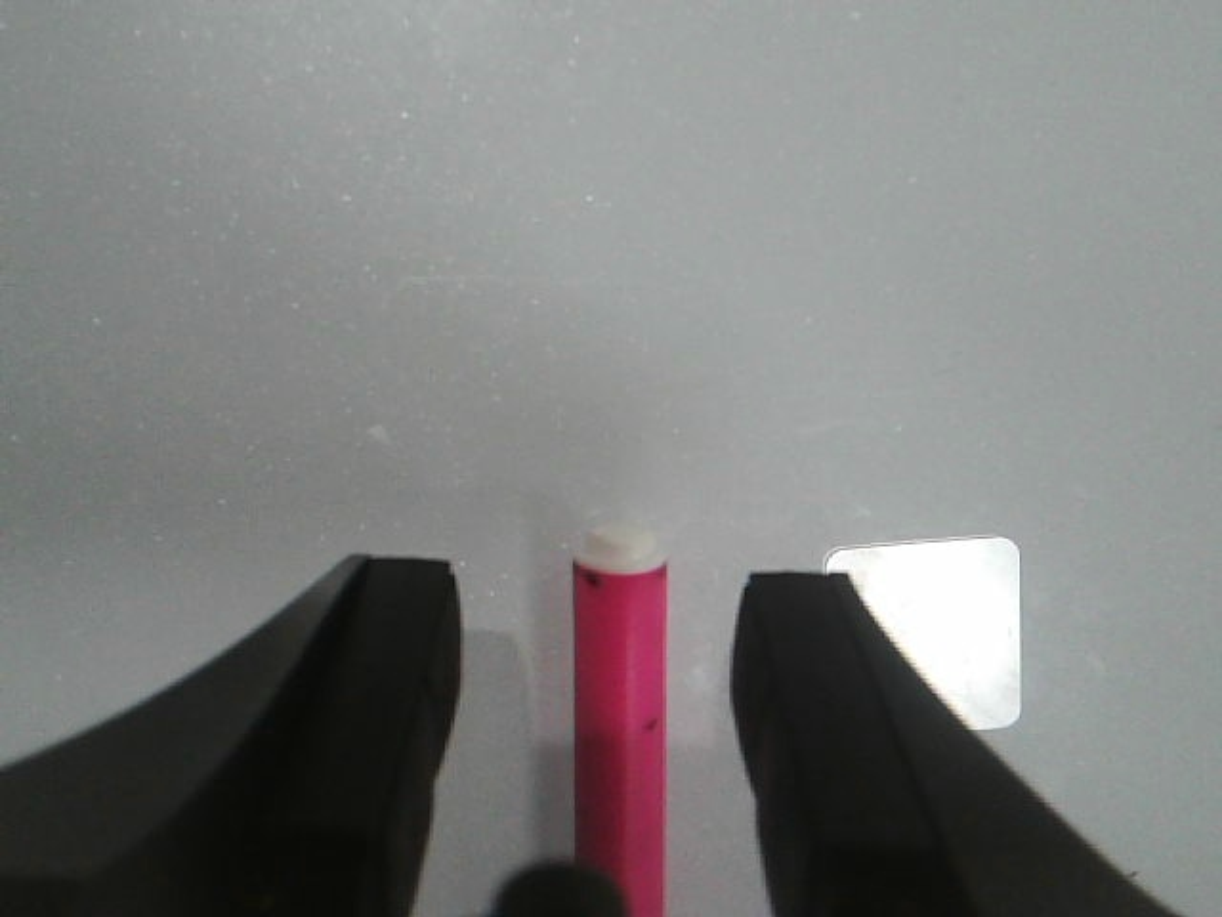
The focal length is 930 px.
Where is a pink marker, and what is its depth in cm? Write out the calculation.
Location: (621, 568)
Opposite edges: (575, 721), (665, 721)
Size in the image = 665 - 575 = 90 px
Real size ≈ 1.5 cm
Distance = focal length · real size / size in the image = 930 · 1.5 / 90 = 15.5 cm
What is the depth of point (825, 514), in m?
0.168
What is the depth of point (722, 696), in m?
0.170
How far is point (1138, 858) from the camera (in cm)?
18.0
